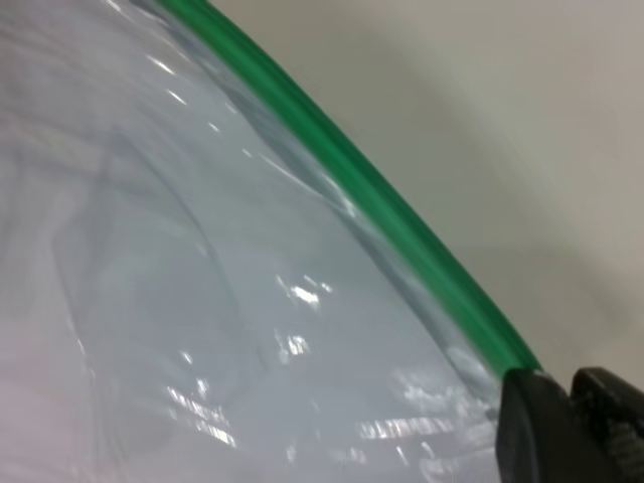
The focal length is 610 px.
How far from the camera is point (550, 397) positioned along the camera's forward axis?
110 mm

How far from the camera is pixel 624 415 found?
0.108 meters

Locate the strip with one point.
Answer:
(351,171)

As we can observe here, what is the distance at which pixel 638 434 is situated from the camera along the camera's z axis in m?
0.104

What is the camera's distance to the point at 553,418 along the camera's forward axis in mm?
103

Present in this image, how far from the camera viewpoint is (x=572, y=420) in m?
0.104
